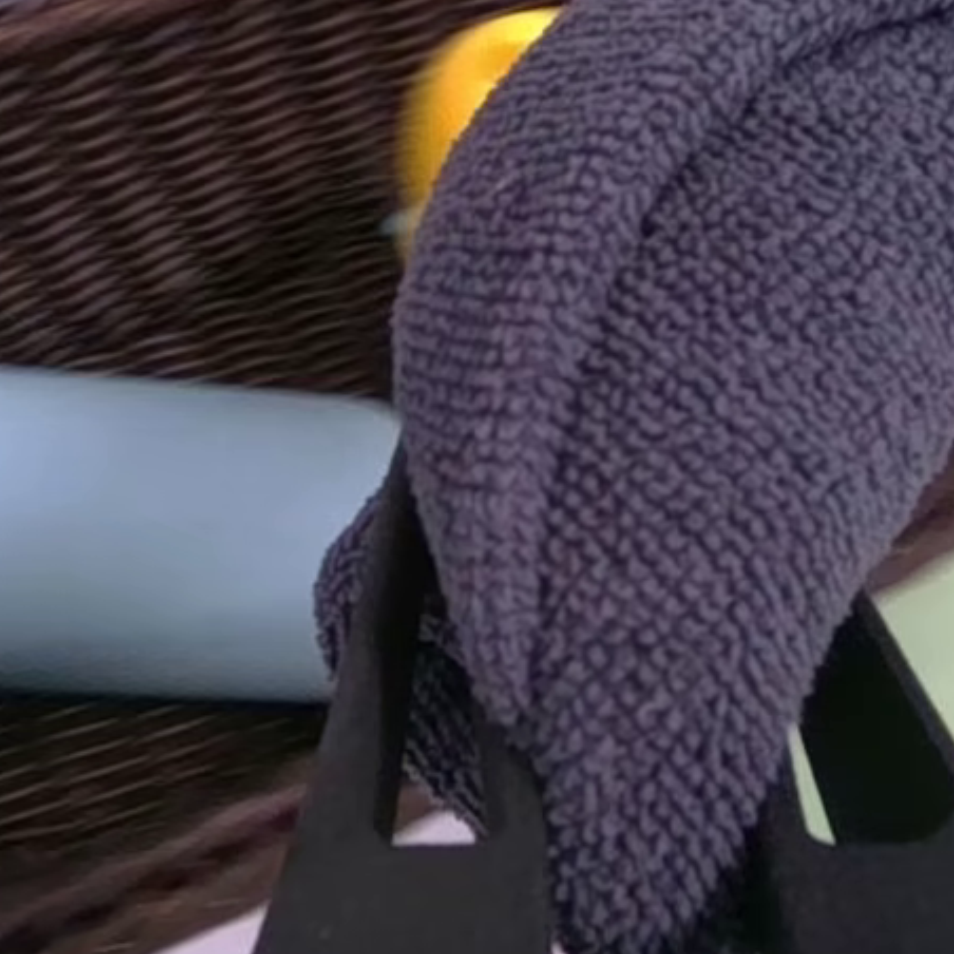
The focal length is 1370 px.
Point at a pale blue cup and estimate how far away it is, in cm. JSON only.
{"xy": [112, 507], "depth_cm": 27.3}
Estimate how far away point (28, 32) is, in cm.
30.0
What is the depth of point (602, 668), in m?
0.089
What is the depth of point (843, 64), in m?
0.098
